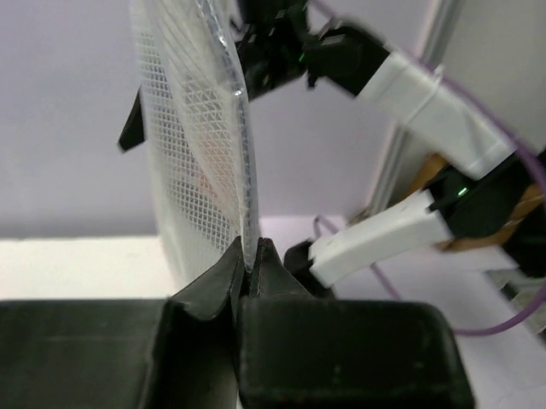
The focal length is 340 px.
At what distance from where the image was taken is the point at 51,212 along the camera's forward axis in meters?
0.730

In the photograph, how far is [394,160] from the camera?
757mm

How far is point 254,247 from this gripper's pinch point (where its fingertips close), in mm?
27

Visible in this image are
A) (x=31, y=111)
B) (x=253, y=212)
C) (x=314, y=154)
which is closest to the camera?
(x=253, y=212)

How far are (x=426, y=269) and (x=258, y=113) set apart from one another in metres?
0.504

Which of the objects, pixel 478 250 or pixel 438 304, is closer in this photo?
pixel 438 304

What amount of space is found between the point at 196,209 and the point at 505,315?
727 millimetres

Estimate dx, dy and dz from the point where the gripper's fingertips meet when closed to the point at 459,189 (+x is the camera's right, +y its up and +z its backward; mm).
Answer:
(236, 39, -249)

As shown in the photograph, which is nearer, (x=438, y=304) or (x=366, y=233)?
(x=366, y=233)

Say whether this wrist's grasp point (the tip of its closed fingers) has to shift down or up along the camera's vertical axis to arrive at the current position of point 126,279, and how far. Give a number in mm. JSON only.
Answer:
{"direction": "down", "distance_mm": 121}

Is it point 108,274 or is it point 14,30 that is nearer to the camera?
point 14,30

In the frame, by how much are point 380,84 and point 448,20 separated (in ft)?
1.286

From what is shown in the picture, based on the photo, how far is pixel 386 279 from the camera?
0.710 metres

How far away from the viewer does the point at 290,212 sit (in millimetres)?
845

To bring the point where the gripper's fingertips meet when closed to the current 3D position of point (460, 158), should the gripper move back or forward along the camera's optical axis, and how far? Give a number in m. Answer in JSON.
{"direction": "forward", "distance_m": 0.228}

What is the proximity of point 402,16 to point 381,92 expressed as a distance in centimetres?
37.0

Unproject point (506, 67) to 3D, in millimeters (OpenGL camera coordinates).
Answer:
(518, 303, -715)

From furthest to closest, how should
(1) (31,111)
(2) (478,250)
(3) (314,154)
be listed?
(2) (478,250) > (3) (314,154) > (1) (31,111)

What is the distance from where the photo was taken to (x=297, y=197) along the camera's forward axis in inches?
32.29

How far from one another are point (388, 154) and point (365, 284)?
298mm

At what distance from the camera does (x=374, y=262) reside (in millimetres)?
482

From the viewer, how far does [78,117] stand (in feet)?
2.050

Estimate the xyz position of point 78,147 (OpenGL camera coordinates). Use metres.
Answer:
(-0.371, 0.119, -0.657)

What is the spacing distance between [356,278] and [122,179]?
0.539 m

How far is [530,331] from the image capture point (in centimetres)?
63.7

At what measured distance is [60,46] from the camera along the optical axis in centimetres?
55.4

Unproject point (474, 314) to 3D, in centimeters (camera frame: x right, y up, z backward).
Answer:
(41.2, -21.2, -65.7)
